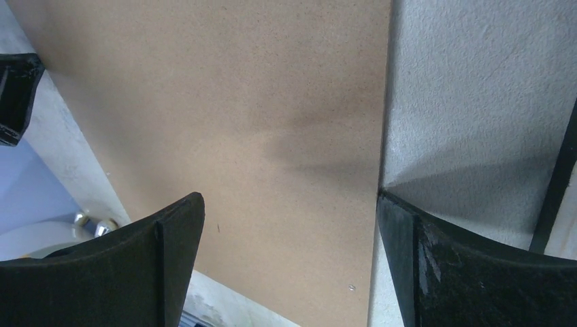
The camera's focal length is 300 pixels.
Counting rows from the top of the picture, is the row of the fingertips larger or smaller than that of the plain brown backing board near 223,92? Larger.
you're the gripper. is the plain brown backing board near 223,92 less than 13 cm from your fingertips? Yep.
